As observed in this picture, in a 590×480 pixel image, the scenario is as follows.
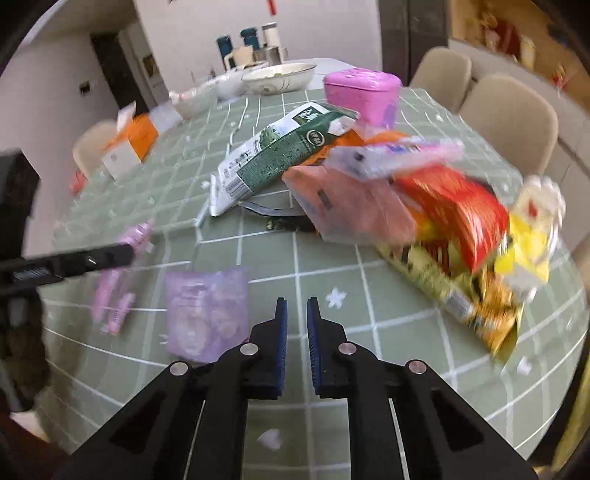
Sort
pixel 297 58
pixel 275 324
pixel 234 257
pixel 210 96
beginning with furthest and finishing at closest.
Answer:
pixel 297 58 > pixel 210 96 > pixel 234 257 > pixel 275 324

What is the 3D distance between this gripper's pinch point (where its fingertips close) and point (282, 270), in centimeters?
5.6

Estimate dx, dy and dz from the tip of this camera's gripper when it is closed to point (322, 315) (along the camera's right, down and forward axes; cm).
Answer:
(1.8, 1.1, 2.5)

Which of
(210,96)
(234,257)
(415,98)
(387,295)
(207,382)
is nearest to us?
(207,382)

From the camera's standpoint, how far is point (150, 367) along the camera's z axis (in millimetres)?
142

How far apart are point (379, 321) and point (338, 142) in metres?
0.160

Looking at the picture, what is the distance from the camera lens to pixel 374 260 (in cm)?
17.1

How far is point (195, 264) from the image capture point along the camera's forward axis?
19.7 cm

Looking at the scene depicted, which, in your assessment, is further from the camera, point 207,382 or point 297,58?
point 297,58

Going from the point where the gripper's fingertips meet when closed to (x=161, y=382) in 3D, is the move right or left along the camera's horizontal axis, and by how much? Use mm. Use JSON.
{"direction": "left", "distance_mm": 45}

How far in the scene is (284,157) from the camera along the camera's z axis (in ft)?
0.654

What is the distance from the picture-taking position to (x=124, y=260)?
0.468 ft

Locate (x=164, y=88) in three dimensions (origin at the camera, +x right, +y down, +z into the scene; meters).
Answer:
(-2.274, -2.760, 2.719)

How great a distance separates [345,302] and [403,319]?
1.74 inches

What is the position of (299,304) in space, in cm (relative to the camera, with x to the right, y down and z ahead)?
(0.3, 4.0, 16.1)

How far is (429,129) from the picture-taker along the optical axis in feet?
0.915

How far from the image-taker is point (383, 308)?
0.149m

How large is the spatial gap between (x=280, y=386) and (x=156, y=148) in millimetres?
520

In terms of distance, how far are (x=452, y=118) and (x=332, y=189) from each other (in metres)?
0.375

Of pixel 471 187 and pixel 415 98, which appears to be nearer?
pixel 471 187

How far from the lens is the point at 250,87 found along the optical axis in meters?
0.405

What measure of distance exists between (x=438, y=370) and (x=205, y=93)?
59.5 cm

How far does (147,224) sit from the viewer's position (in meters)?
0.162

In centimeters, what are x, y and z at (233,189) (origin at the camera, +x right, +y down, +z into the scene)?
(-6.1, -5.8, 21.4)

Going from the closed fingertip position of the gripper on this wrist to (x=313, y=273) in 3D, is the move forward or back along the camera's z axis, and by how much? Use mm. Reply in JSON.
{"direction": "forward", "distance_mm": 44}

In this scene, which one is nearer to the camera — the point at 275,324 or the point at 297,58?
the point at 275,324

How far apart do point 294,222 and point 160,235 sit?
153 mm
